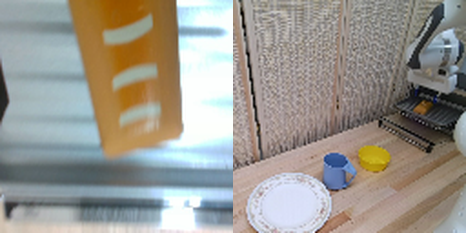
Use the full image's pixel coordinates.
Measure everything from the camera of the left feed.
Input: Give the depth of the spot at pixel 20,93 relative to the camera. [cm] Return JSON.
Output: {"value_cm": 14.9}
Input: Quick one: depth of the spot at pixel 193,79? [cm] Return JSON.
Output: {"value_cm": 14.5}
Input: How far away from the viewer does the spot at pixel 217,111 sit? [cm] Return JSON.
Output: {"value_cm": 15.2}
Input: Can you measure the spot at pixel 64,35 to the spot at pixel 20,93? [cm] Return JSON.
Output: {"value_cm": 4.3}
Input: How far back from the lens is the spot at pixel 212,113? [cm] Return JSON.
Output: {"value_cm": 15.3}
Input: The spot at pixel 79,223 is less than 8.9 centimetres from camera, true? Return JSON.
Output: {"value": false}
